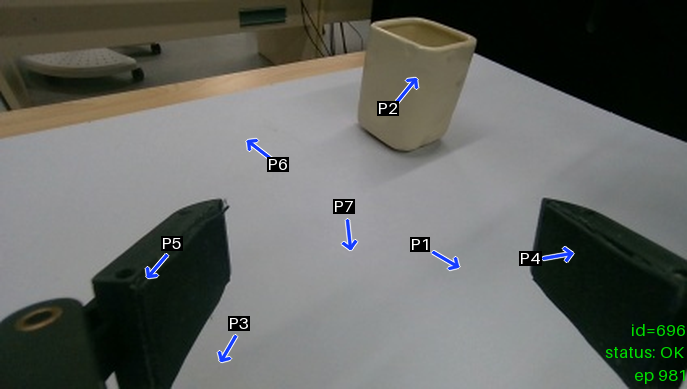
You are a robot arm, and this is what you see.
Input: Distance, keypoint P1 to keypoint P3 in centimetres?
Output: Approximately 16.9 centimetres.
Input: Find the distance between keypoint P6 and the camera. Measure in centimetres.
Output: Maybe 34.8 centimetres.
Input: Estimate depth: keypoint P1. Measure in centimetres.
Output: 25.7 centimetres from the camera.
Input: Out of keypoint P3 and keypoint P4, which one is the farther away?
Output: I think keypoint P3.
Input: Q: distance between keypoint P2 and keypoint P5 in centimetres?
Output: My estimate is 28.6 centimetres.
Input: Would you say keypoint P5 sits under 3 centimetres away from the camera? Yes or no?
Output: no
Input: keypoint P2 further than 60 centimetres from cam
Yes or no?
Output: no
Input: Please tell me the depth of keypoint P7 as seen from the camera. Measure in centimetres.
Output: Keypoint P7 sits about 26.0 centimetres away.
